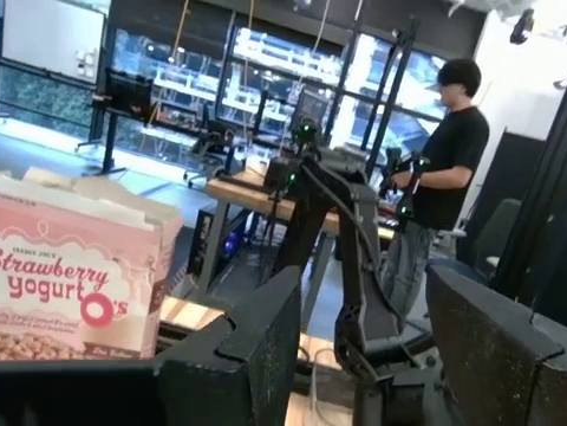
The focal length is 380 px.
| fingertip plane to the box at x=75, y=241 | 279 mm |
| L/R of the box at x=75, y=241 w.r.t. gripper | left |
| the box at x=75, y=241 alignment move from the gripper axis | 287 mm left, 110 mm down |
